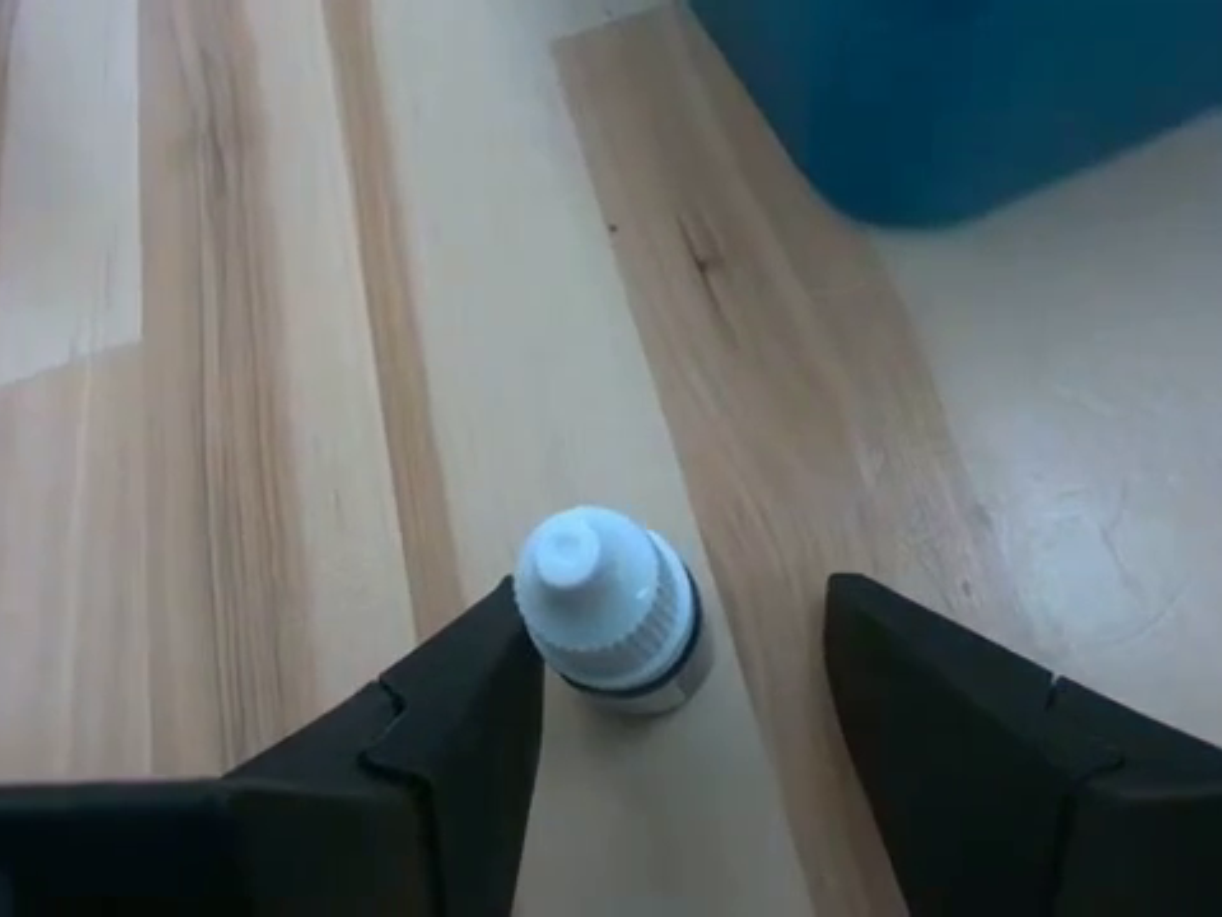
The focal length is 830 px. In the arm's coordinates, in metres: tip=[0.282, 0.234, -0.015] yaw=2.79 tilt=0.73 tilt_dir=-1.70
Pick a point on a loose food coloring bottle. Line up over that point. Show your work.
Loose food coloring bottle: pixel (607, 612)
Going straight down, the gripper lands at: (687, 604)
Offset right in the image ≈ -0.004 m
Offset up in the image ≈ -0.007 m
Image right, in the arm's axes = (cos(yaw), sin(yaw)) = (cos(2.79), sin(2.79)) = (-0.939, 0.344)
Image up, in the arm's axes = (-sin(yaw), cos(yaw)) = (-0.344, -0.939)
Move = offset right × image right + offset up × image up = -0.004 × (-0.939, 0.344) + (-0.007) × (-0.344, -0.939) = (0.006, 0.005) m
Target = tip + move = (0.282, 0.234) + (0.006, 0.005) = (0.288, 0.239) m
Length of the move = √(0.006² + 0.005²) = 0.008 m
Lined up already (within 0.02 m)? 0.008 < 0.02, so yes
